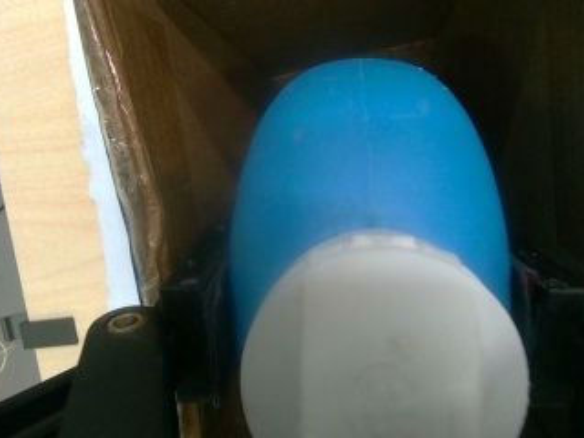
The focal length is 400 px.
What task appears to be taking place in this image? The gripper appears to be picking a bottle from a cardboard box or placing it inside.
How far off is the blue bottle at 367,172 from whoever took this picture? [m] Around 0.072m
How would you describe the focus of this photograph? Somewhat soft and slightly blurry.
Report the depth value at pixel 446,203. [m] Around 0.072m
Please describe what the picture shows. A blue bottle with a round white cap is positioned between black gripper fingers above or inside a cardboard box, with a light wooden surface visible to the left.
